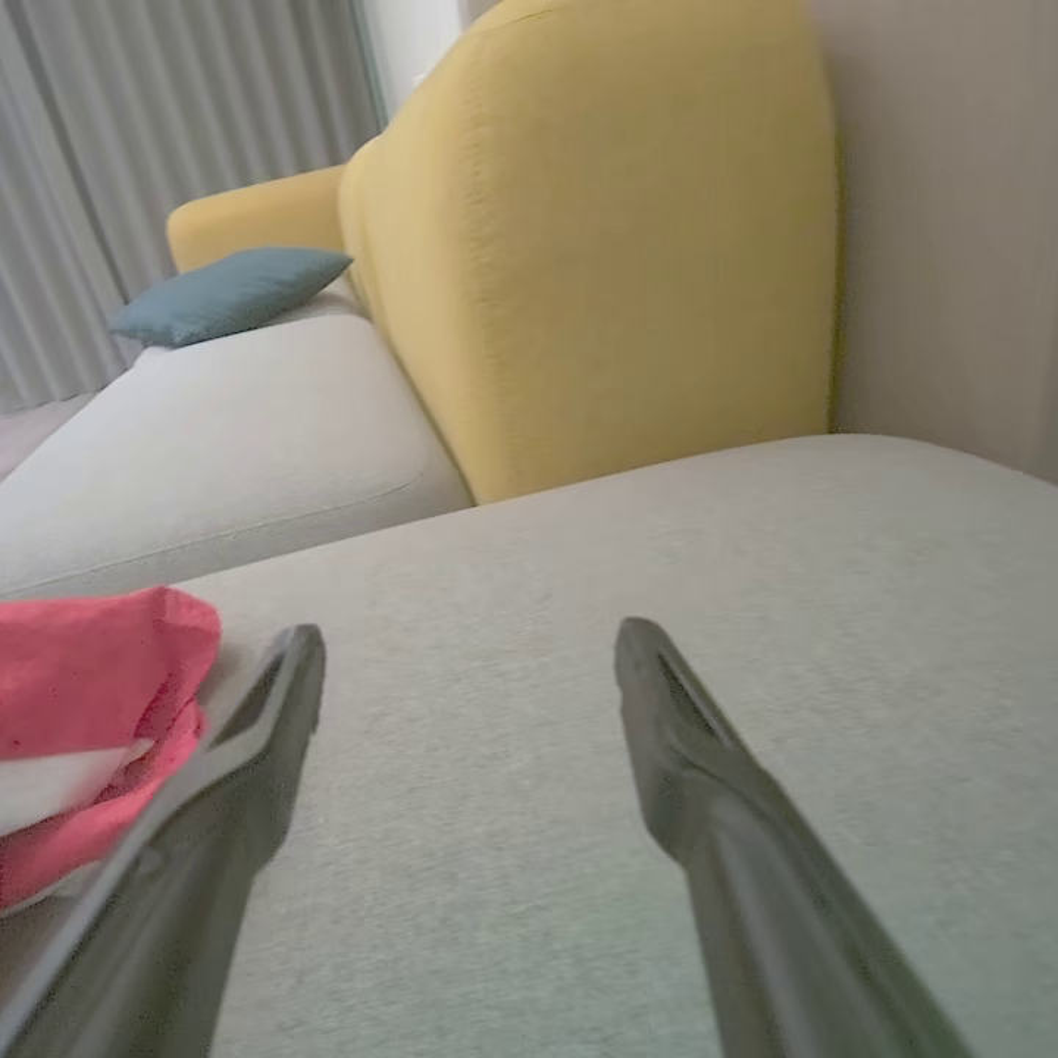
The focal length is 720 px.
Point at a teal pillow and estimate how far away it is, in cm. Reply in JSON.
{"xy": [213, 303], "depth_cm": 157.7}
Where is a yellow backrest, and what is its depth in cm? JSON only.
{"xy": [592, 185], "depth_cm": 49.9}
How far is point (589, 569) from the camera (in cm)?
36.3
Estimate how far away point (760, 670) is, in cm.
27.6
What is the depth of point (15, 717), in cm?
23.3
